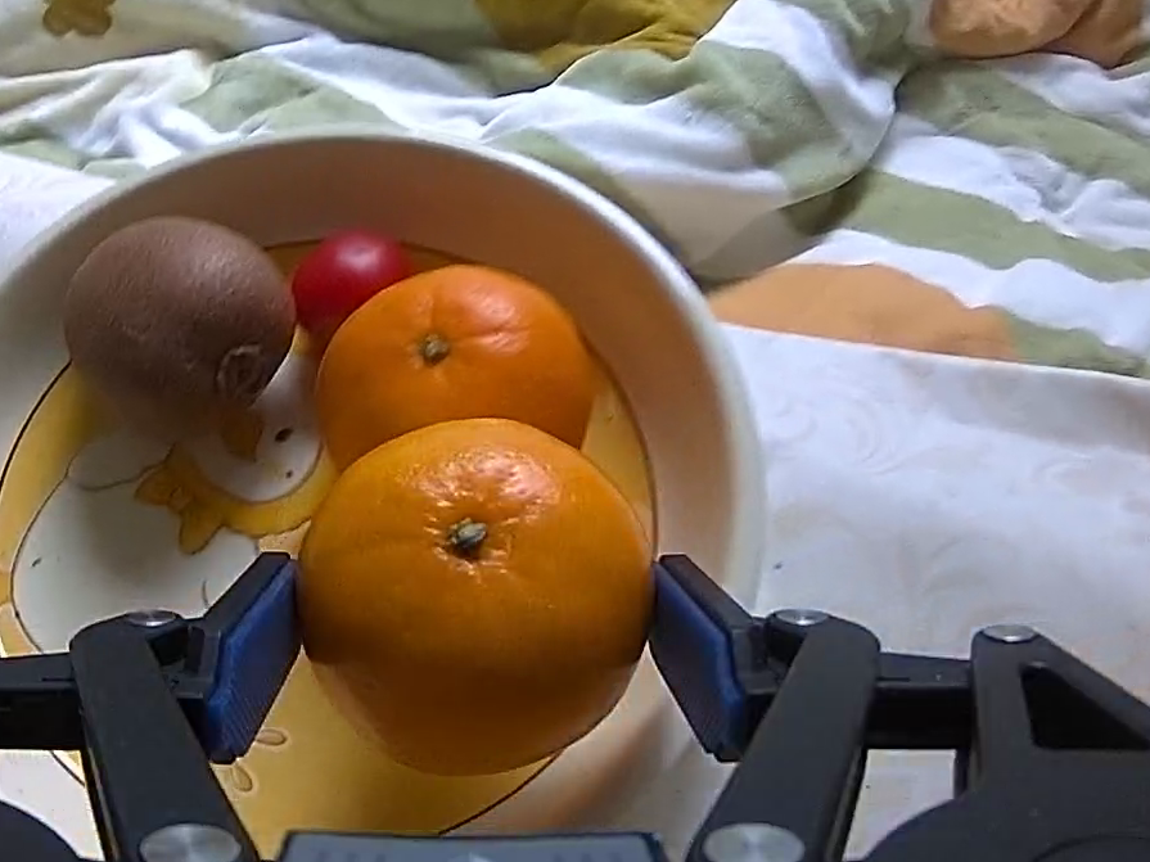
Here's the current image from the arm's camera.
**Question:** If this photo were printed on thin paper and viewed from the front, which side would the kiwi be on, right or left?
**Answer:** left

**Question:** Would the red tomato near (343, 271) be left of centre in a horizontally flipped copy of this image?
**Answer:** no

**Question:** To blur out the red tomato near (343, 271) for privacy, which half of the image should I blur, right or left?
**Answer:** left

